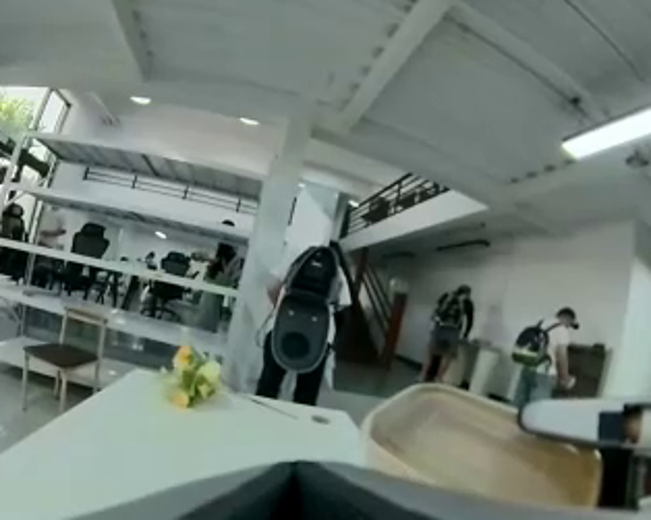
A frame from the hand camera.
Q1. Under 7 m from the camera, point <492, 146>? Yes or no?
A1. Yes

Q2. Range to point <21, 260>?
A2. I'd say 2.02 m.

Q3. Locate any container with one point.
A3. <488, 446>

